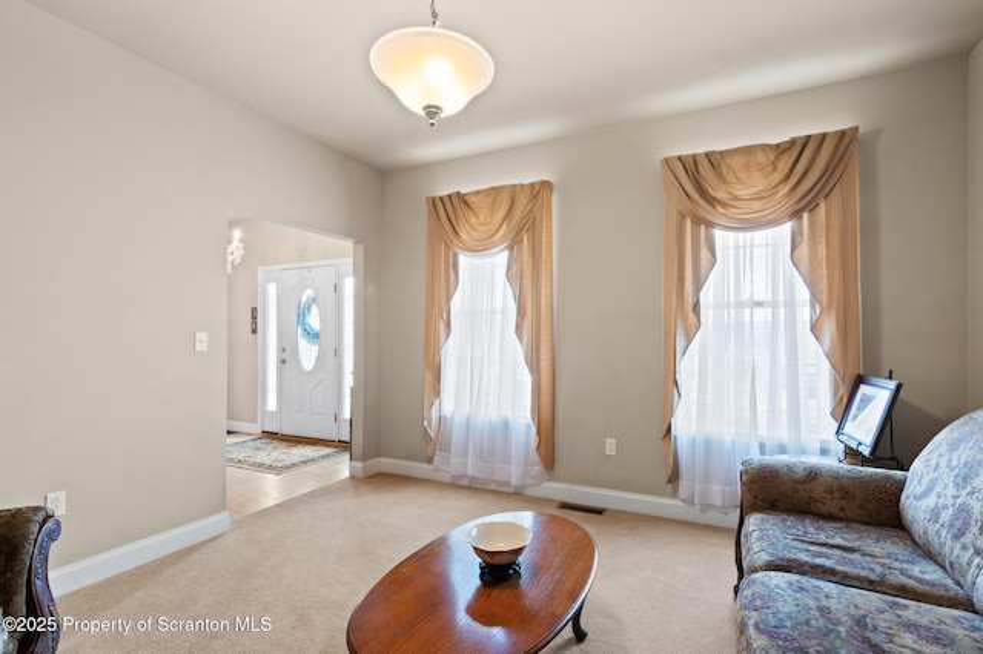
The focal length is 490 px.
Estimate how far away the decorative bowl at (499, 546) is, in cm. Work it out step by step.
Endpoints: (466, 538), (532, 538)
True size ~ 23.8 cm
Size in pixels = 532 - 466 = 66 px
Distance from the camera = focal length * true size / size in pixels = 490 * 23.8 / 66 = 176.7 cm
